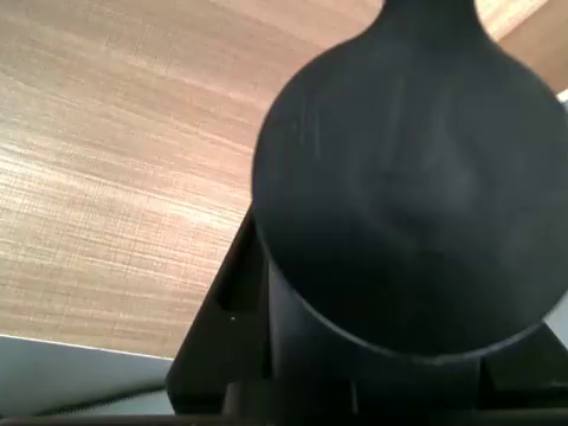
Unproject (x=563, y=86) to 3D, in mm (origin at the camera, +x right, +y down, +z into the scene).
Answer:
(303, -137, 397)

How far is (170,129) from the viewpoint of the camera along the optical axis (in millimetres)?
383

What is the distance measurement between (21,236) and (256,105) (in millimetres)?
246

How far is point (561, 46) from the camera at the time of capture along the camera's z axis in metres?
0.413

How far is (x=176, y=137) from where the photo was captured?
38.3 cm

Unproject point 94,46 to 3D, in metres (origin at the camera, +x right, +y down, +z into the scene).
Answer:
(-0.182, -0.159, 0.378)

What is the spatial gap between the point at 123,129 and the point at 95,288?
0.478ft

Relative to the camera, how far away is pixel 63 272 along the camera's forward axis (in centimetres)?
32.4

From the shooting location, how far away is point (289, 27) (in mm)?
464

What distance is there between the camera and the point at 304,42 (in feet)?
1.531

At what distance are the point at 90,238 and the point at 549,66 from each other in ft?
1.691

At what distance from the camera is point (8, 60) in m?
0.350

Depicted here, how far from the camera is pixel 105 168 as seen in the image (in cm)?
35.4

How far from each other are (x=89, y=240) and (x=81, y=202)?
3.4cm

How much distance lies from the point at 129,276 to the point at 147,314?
3.6 centimetres

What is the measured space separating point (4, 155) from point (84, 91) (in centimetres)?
8.7

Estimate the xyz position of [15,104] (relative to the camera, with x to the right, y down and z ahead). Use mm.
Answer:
(-229, -93, 343)

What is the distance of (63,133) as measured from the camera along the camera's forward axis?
0.349 metres
